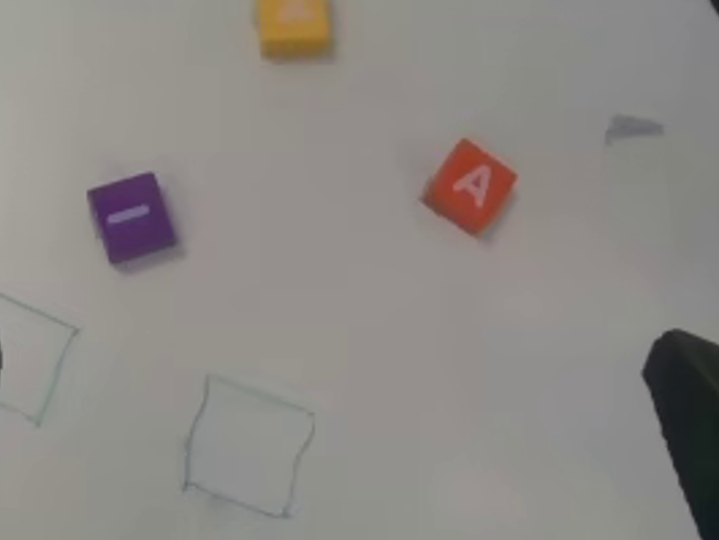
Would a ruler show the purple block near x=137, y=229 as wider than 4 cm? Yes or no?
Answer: No.
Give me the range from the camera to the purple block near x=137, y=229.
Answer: Approx. 36.6 cm.
